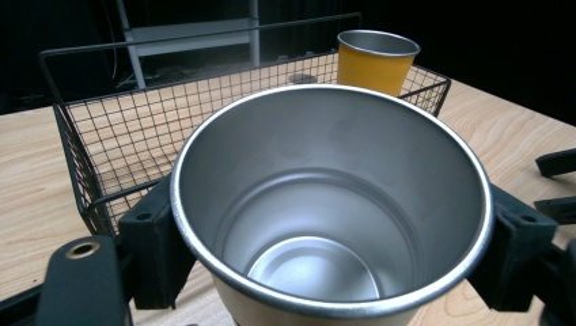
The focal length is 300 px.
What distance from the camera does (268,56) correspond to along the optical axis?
7.573 feet

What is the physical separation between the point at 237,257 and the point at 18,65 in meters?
1.890

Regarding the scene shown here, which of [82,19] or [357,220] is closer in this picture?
[357,220]

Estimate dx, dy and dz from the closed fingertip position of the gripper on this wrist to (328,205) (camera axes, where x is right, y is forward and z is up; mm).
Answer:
(6, 4, -9)

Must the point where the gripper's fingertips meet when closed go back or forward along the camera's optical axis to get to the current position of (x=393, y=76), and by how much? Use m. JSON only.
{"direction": "forward", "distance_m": 0.175}

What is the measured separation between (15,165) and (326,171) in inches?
13.75

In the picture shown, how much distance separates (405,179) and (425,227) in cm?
1.6

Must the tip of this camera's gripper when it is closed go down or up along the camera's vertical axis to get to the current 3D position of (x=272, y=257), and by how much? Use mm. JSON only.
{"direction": "down", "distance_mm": 30}

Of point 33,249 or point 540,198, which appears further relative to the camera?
point 540,198

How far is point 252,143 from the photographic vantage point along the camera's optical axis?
0.095 metres

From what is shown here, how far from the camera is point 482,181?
0.067 meters

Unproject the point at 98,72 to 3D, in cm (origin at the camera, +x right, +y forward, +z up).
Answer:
(-89.4, 137.9, 42.7)

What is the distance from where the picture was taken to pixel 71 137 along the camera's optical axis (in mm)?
265

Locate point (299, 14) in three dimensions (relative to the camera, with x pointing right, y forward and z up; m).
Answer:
(0.085, 2.234, 1.134)

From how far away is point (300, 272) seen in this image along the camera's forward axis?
114 millimetres

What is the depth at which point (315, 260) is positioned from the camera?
0.389ft

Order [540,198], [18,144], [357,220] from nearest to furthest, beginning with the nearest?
[357,220]
[540,198]
[18,144]

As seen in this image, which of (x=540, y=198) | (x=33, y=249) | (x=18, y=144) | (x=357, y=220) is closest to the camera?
(x=357, y=220)

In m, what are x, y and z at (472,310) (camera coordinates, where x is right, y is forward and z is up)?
(0.130, 0.207, -0.104)

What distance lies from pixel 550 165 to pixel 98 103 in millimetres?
563

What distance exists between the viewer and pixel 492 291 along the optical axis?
6.8 centimetres

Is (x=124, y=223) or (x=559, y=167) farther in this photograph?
(x=559, y=167)

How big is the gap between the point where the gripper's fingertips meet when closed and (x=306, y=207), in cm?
1.2

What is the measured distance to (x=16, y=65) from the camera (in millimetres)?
1407

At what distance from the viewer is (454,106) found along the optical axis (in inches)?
17.95

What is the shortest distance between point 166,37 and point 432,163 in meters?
1.812

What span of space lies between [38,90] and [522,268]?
1967 millimetres
